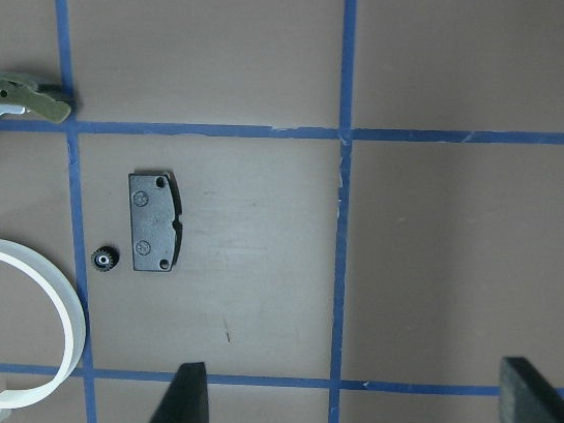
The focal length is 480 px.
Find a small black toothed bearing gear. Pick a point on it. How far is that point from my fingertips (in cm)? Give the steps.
Where the fingertips would meet: pixel (349, 370), depth ≈ 16.0 cm
Small black toothed bearing gear: pixel (106, 258), depth ≈ 43.4 cm
Forward = object depth - fingertip depth = 43.4 - 16.0 = 27.4 cm
Right of the fingertips ≈ -19.9 cm
Down from the fingertips ≈ -0.4 cm
Total distance = sqrt(forward^2 + right^2 + down^2) = sqrt(27.4^2 + (-19.9)^2 + (-0.4)^2) = 33.9 cm
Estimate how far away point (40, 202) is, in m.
0.435
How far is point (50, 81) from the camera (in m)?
0.412
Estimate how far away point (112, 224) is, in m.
0.436
